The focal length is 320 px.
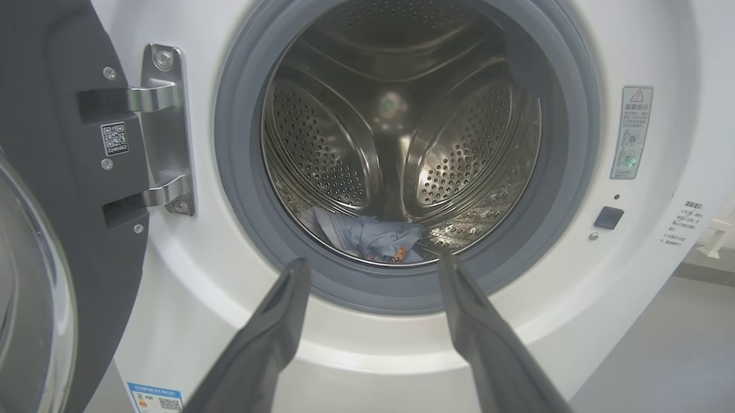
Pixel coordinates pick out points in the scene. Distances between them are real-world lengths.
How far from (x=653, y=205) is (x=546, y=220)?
0.095m

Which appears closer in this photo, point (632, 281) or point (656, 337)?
point (632, 281)

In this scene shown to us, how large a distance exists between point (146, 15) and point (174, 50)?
1.01 inches

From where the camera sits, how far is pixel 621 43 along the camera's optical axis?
22.4 cm

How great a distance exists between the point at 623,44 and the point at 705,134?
10.5cm

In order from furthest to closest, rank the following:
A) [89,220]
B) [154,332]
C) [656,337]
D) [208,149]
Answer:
1. [656,337]
2. [154,332]
3. [208,149]
4. [89,220]

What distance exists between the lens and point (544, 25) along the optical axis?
21.9 centimetres

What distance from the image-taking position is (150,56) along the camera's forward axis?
0.229 meters

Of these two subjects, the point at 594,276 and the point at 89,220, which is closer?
the point at 89,220

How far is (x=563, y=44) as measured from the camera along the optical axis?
0.224 metres

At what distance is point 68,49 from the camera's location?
0.167 metres

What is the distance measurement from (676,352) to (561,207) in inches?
36.17

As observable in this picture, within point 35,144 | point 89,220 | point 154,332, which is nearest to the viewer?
point 35,144

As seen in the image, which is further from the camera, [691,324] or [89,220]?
[691,324]

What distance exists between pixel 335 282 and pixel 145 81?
243 mm

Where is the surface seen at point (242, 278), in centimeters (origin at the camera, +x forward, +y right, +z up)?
(33.4, -12.7, -7.3)

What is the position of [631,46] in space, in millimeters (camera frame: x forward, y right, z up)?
(225, 194, 118)

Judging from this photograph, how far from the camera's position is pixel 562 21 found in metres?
0.218

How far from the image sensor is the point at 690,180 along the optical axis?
0.258 m

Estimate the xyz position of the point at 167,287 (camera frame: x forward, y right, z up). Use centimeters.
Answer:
(31.8, -19.2, -7.8)

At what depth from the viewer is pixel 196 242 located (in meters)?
0.314

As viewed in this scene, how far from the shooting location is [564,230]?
30.3 centimetres

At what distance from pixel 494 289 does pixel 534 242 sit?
6.9 centimetres
